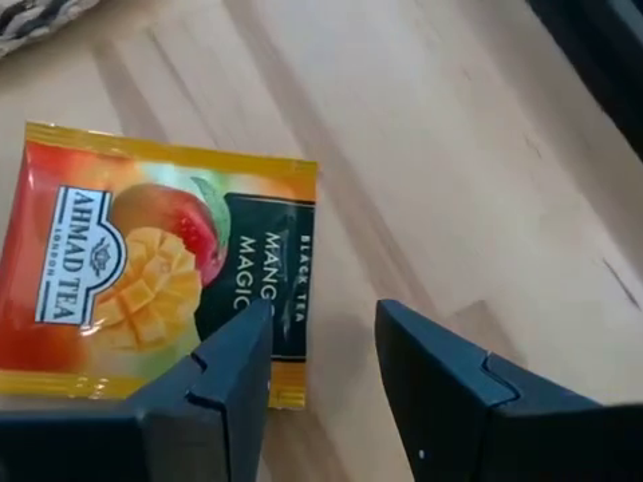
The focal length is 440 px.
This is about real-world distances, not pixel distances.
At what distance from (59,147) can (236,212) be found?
1.83 inches

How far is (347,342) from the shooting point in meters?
0.109

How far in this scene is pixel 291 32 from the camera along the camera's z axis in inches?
5.14

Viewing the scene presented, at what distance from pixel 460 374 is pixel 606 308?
0.077 m

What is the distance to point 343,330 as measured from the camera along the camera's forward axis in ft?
0.360

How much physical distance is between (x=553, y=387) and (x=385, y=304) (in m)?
0.042

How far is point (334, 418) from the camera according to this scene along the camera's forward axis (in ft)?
0.340

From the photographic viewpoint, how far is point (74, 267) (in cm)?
9.7

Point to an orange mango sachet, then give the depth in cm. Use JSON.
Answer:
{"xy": [142, 273], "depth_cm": 10.0}

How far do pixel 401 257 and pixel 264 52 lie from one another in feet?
0.235

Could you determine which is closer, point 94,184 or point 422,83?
point 94,184

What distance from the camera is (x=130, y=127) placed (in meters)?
0.114

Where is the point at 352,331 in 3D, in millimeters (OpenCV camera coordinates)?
(8, 23, 110)

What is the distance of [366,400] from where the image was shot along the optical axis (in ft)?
0.348

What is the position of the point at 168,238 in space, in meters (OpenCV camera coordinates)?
(-0.037, 0.000, 0.103)

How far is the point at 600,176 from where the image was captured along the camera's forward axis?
134mm

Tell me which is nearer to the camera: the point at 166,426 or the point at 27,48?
the point at 166,426

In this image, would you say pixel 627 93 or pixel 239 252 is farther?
pixel 627 93
